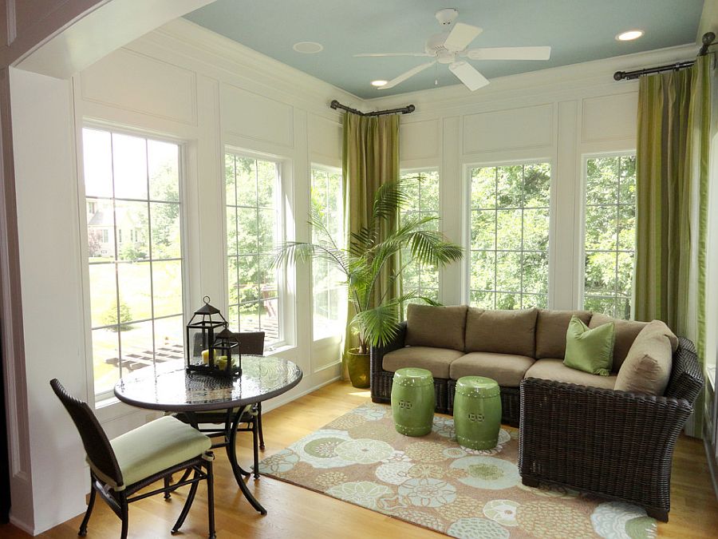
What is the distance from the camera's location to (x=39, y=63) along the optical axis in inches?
92.4

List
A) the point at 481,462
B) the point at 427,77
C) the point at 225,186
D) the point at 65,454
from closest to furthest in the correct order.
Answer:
the point at 65,454 → the point at 481,462 → the point at 225,186 → the point at 427,77

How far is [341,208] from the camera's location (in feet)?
17.6

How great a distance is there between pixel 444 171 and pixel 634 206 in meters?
1.75

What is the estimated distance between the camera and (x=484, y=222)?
16.2 feet

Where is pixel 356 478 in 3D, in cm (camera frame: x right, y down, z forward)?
(-2, 129, 306)

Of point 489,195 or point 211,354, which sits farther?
point 489,195

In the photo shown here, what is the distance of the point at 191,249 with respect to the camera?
144 inches

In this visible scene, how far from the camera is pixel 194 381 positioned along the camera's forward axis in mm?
2674

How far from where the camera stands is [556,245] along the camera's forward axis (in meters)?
4.52

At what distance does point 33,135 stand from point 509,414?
3616 mm

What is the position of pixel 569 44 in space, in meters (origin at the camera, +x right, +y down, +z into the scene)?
(1.62, -1.74, 3.83)

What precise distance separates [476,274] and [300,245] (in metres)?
1.81

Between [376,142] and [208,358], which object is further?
[376,142]

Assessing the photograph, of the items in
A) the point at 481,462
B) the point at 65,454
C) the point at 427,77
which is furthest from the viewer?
the point at 427,77

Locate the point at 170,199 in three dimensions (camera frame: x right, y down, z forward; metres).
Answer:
(-1.36, -0.51, 3.57)

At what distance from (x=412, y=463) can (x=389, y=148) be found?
3.21 meters

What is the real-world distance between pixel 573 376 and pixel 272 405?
2.45m

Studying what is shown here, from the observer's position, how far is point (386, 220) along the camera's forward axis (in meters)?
5.16

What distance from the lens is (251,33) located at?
11.7 feet

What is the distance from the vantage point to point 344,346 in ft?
17.5

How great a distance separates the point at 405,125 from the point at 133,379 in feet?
12.2

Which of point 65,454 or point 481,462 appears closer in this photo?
point 65,454
